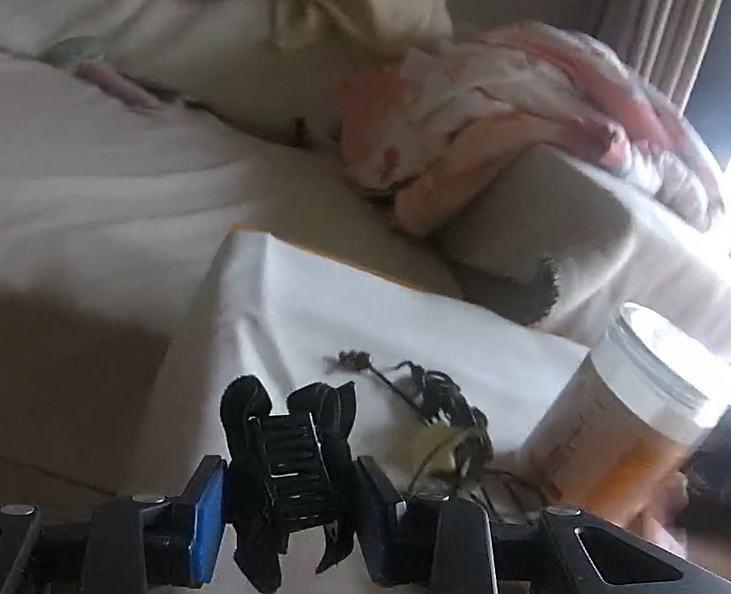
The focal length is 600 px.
Q: which is nearer, the point at (93,454) or the black hair clip at (290,487)
Answer in a sentence.
A: The nearer to the camera, of the point at (93,454) and the black hair clip at (290,487), is the black hair clip at (290,487).
Q: how far away is the black hair clip at (290,487) from the desk at (284,311)
Answer in a sentence.
A: As the crow flies, the desk at (284,311) to the black hair clip at (290,487) is 22.3 centimeters.
Q: How much farther from the viewer is the point at (688,222) than the point at (543,566)? Answer in a sentence.
A: In this image, the point at (688,222) is behind the point at (543,566) by roughly 57.8 centimeters.
Q: Give me the range from the camera to the desk at (284,311). Answer in a sentence.
A: The range from the camera to the desk at (284,311) is 34.2 centimeters.
Q: What's the z-distance of the point at (608,349) from the camera? Answer in a sentence.
A: The distance between the camera and the point at (608,349) comes out to 27.1 centimeters.
Q: What depth would a depth sensor at the camera report for the point at (236,493)? Answer in a sentence.
A: From where the picture was taken, the point at (236,493) is about 12.6 centimeters away.
